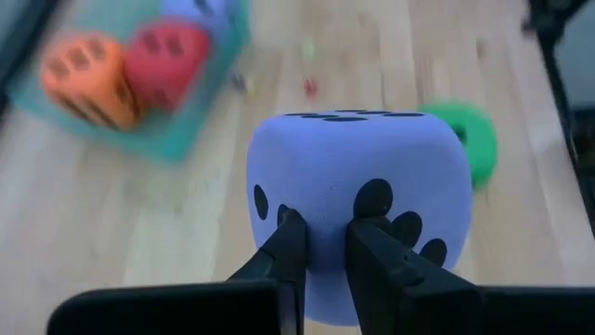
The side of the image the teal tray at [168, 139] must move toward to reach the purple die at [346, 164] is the right.
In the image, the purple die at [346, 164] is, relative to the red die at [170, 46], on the right.
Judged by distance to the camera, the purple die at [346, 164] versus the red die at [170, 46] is closer.
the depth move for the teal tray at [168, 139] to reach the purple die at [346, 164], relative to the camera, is closer
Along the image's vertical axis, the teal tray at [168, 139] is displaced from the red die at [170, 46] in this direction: down.
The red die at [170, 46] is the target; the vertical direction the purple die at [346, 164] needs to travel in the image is up.
